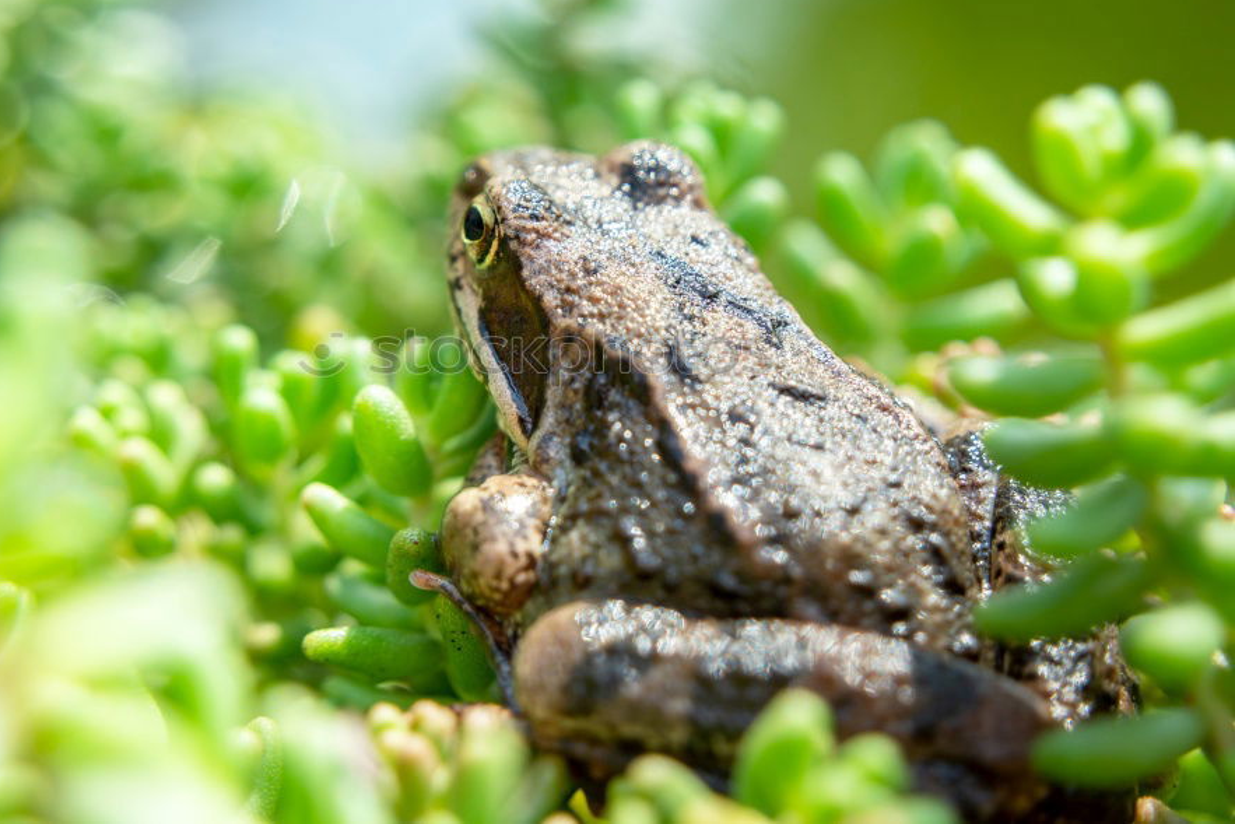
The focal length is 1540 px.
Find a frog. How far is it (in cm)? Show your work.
Pixel: (725, 505)
Edge pixels: (451, 237), (1128, 819)
Size in the image = √((1128 - 451)² + (819 - 237)²) = 893 px
Real size ≈ 5.2 cm
Distance from the camera = focal length · real size / size in the image = 1540 · 5.2 / 893 = 9.0 cm
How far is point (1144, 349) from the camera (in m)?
0.072
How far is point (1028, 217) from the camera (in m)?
0.074
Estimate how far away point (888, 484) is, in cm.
8.9
